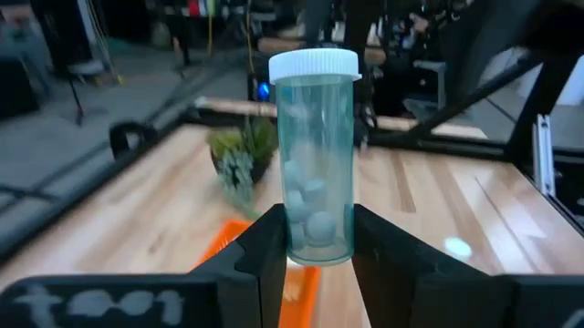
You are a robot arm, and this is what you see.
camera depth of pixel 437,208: 0.462 m
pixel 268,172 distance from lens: 0.528 m
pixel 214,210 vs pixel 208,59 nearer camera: pixel 214,210
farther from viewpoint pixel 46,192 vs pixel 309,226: pixel 46,192
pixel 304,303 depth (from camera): 0.283 m
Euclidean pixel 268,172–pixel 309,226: 0.444 m
